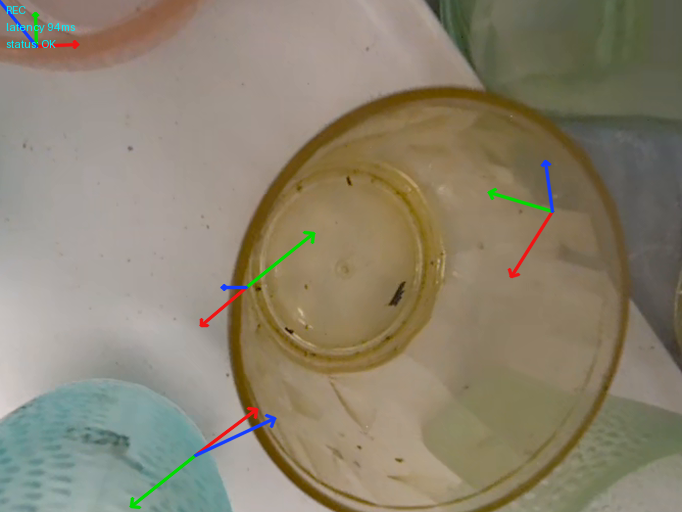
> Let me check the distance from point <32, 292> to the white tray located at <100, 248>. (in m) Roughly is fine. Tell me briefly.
A string stretched from point <32, 292> to the white tray located at <100, 248> would measure 0.02 m.
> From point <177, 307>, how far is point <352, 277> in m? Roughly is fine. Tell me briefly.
The straight-line distance between point <177, 307> and point <352, 277> is 0.05 m.
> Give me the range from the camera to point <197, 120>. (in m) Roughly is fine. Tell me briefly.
Point <197, 120> lies at roughly 0.18 m from the camera.
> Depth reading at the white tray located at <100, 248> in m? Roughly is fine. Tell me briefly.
From the viewpoint of this photo, the white tray located at <100, 248> is 0.18 m away.
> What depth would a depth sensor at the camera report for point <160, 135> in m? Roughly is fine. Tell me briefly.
The estimated depth of point <160, 135> from the camera is 0.18 m.
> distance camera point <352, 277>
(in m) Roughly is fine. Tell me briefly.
Point <352, 277> sits 0.19 m from the camera.
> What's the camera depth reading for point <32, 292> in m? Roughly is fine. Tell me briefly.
In this image, the depth of point <32, 292> is roughly 0.18 m.
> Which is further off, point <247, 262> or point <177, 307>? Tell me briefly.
Comparing how far point <247, 262> and point <177, 307> are from the camera, the farther is point <177, 307>.
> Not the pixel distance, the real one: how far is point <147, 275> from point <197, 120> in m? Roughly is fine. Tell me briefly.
The segment joining point <147, 275> and point <197, 120> has a length of 0.04 m.
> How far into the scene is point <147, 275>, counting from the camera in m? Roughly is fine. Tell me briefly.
From the viewpoint of this photo, point <147, 275> is 0.18 m away.
